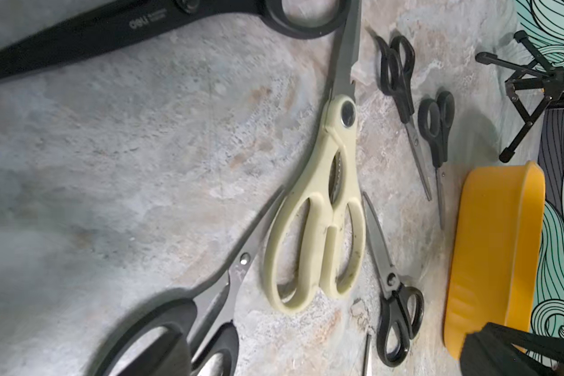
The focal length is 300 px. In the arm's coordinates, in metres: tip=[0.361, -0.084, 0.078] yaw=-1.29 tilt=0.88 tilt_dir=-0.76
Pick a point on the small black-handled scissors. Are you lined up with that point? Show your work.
Small black-handled scissors: at (400, 320)
Spot straight below the gripper: (220, 284)
Error right in the image ≈ 0.165 m
Error up in the image ≈ -0.079 m
Image right, in the arm's axes = (cos(yaw), sin(yaw)) = (cos(-1.29), sin(-1.29)) = (0.277, -0.961)
Image up, in the arm's axes = (-sin(yaw), cos(yaw)) = (0.961, 0.277)
Move = error right × image right + error up × image up = 0.165 × (0.277, -0.961) + (-0.079) × (0.961, 0.277) = (-0.030, -0.180) m
New position = tip + move = (0.361, -0.084) + (-0.030, -0.180) = (0.331, -0.264) m
Length of the move = √((-0.030)² + (-0.180)²) = 0.182 m
Lined up (within 0.02 m)? 0.182 ≥ 0.02, so no
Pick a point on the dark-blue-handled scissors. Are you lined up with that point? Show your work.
Dark-blue-handled scissors: at (394, 78)
Spot straight below the gripper: (220, 284)
Error right in the image ≈ 0.142 m
Error up in the image ≈ 0.111 m
Image right, in the arm's axes = (cos(yaw), sin(yaw)) = (cos(-1.29), sin(-1.29)) = (0.277, -0.961)
Image up, in the arm's axes = (-sin(yaw), cos(yaw)) = (0.961, 0.277)
Move = error right × image right + error up × image up = 0.142 × (0.277, -0.961) + 0.111 × (0.961, 0.277) = (0.146, -0.106) m
New position = tip + move = (0.361, -0.084) + (0.146, -0.106) = (0.507, -0.190) m
Length of the move = √(0.146² + (-0.106)²) = 0.180 m
Lined up (within 0.02 m)? 0.180 ≥ 0.02, so no
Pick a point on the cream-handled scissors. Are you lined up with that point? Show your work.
Cream-handled scissors: at (335, 198)
Spot straight below the gripper: (220, 284)
Error right in the image ≈ 0.075 m
Error up in the image ≈ 0.032 m
Image right, in the arm's axes = (cos(yaw), sin(yaw)) = (cos(-1.29), sin(-1.29)) = (0.277, -0.961)
Image up, in the arm's axes = (-sin(yaw), cos(yaw)) = (0.961, 0.277)
Move = error right × image right + error up × image up = 0.075 × (0.277, -0.961) + 0.032 × (0.961, 0.277) = (0.052, -0.063) m
New position = tip + move = (0.361, -0.084) + (0.052, -0.063) = (0.413, -0.147) m
Length of the move = √(0.052² + (-0.063)²) = 0.082 m
Lined up (within 0.02 m)? 0.082 ≥ 0.02, so no
